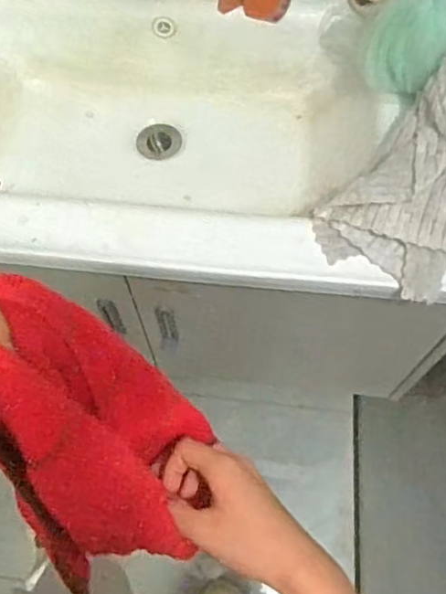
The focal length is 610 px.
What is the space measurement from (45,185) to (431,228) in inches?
18.29

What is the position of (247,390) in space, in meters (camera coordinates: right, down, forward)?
(0.051, 0.200, 1.355)

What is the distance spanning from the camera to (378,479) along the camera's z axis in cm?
117.0

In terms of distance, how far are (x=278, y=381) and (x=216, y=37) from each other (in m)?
0.800

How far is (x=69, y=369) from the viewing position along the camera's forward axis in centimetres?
29.7

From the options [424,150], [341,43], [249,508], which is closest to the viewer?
[249,508]

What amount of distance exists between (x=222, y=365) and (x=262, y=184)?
648mm

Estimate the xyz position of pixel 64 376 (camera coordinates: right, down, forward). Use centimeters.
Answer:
(-7.6, 3.8, 29.4)

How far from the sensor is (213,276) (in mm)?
612

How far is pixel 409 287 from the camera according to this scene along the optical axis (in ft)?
1.857

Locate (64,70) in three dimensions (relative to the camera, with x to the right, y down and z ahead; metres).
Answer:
(-0.224, -0.320, 0.822)

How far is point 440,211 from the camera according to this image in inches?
22.01

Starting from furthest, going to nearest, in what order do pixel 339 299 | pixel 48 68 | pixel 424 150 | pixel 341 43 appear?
1. pixel 339 299
2. pixel 48 68
3. pixel 341 43
4. pixel 424 150

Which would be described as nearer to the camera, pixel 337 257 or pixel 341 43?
pixel 337 257

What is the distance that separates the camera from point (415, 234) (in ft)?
1.873

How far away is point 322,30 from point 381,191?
0.900ft

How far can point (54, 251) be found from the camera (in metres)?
0.602

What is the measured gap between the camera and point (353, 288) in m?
0.587

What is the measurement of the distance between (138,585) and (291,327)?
1.888 feet

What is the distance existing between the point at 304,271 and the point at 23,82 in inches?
19.48

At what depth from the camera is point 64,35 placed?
79.0 cm

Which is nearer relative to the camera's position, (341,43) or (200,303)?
(341,43)

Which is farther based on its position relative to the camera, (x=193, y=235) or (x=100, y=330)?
(x=193, y=235)
